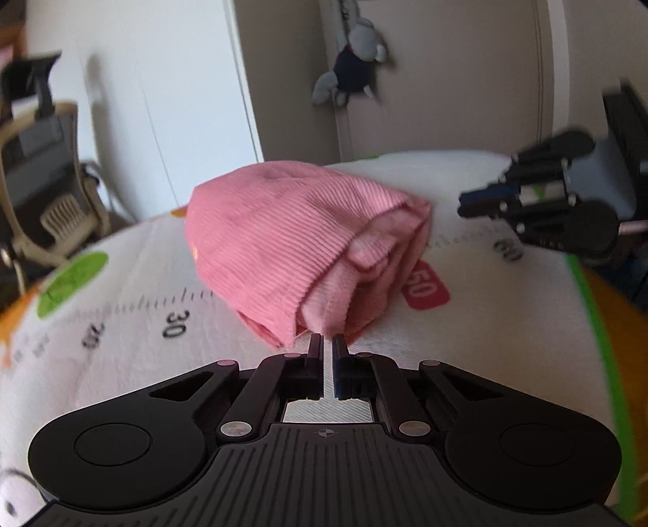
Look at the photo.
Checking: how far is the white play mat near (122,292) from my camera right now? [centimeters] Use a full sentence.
The camera is separated from the white play mat near (122,292) by 27.6 centimeters.
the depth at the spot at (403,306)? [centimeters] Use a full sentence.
The estimated depth of the spot at (403,306) from the camera is 21.4 centimeters.
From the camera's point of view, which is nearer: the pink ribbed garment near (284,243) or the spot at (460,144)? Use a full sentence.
Between the pink ribbed garment near (284,243) and the spot at (460,144), the one that comes first in depth is the pink ribbed garment near (284,243).
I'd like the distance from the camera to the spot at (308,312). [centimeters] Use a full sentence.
In this image, the depth of the spot at (308,312) is roughly 16.1 centimeters.
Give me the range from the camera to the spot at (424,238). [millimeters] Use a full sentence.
The distance between the lens and the spot at (424,238) is 272 millimeters.
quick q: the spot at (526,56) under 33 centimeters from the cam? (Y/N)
N
